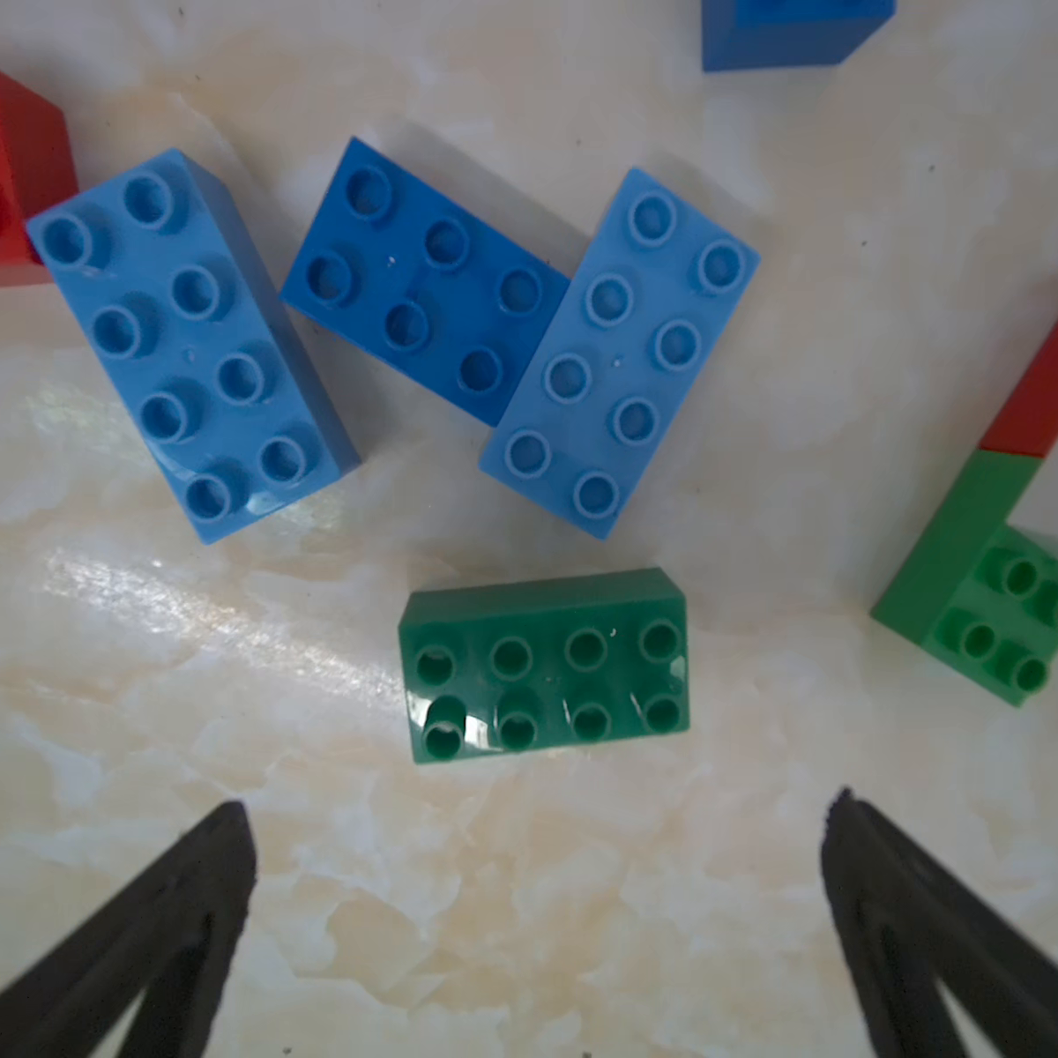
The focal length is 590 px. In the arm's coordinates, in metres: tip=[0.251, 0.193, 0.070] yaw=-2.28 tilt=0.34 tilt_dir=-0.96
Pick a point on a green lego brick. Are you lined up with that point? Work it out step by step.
Green lego brick: at (540, 663)
Going straight down, the gripper lands at: (533, 733)
Gap right in the picture ≈ 0.002 m
Gap up in the picture ≈ 0.015 m
Picture right, in the arm's axes = (cos(yaw), sin(yaw)) = (cos(-2.28), sin(-2.28)) = (-0.651, -0.759)
Picture up, in the arm's axes = (-sin(yaw), cos(yaw)) = (0.759, -0.651)
Move = gap right * picture right + gap up * picture up = 0.002 * (-0.651, -0.759) + 0.015 * (0.759, -0.651) = (0.010, -0.011) m
Target = tip + move = (0.251, 0.193) + (0.010, -0.011) = (0.261, 0.182) m
Distance to move = sqrt(0.010^2 + (-0.011)^2) = 0.015 m
Lined up (within 0.02 m)? 0.015 < 0.02, so yes
